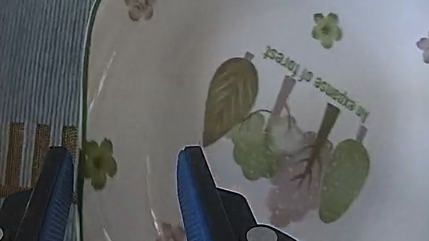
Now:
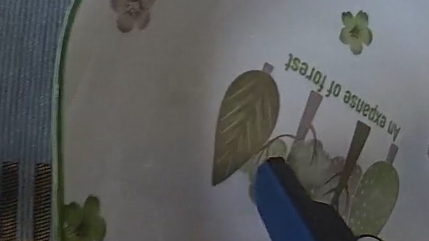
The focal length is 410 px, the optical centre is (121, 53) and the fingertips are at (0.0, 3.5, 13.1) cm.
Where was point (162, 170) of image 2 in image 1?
[162, 131]
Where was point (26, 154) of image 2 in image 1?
[56, 119]
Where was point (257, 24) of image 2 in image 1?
[240, 21]
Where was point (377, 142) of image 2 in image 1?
[346, 122]
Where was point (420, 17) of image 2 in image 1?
[384, 18]
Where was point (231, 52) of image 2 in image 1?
[219, 42]
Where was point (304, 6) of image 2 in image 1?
[279, 8]
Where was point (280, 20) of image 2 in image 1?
[259, 18]
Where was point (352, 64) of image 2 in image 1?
[322, 56]
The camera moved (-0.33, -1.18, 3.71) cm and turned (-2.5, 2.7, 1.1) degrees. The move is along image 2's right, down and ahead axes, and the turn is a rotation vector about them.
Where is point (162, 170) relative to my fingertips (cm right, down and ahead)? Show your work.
Match in image 1: (162, 131)
Lens distortion: small
Corrected for the turn = (162, 131) rotated by (2.5, -2.7, -1.1) degrees = (144, 112)
Shift in y = 112 − 170 = -58 px
Pixels from centre = 112 − 53 = 59 px
Depth = (focal length × move down − pixels from centre × move ahead) ÷ shift = (410 × (-1.18) − 59 × 3.71) ÷ (-58) = (-483.8 − 218.89) ÷ (-58) = -702.69 ÷ (-58) = 12.1 cm
Right of the camera = (x − centre x) × depth ÷ focal length = (162 − 121) × 12.1 ÷ 410 = 1.2 cm
Down from the camera = (y − centre y) × depth ÷ focal length = (170 − 53) × 12.1 ÷ 410 = 3.5 cm
Offset = (right, down, depth) − fingertips = (1.2, 3.5, 12.1) − (0.0, 3.5, 13.1) = (1.2, 0.0, -1.0) cm
Would closing now pinch that exact spot? yes
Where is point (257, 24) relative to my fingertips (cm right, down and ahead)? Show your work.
Match in image 1: (240, 21)
Lens distortion: small
Corrected for the turn = (240, 21) rotated by (2.5, -2.7, -1.1) degrees = (219, 1)
Shift in x = 219 − 257 = -38 px
Pixels from centre = 219 − 121 = 98 px
Depth = (focal length × move right − pixels from centre × move ahead) ÷ shift = (410 × (-0.33) − 98 × 3.71) ÷ (-38) = (-135.3 − 363.58) ÷ (-38) = -498.88 ÷ (-38) = 13.1 cm
Right of the camera ≈ 4.5 cm
Down from the camera ≈ -1.0 cm
Offset = (right, down, depth) − fingertips = (4.5, -1.0, 13.1) − (0.0, 3.5, 13.1) = (4.5, -4.5, 0.0) cm
Would closing now pinch that exact spot? no
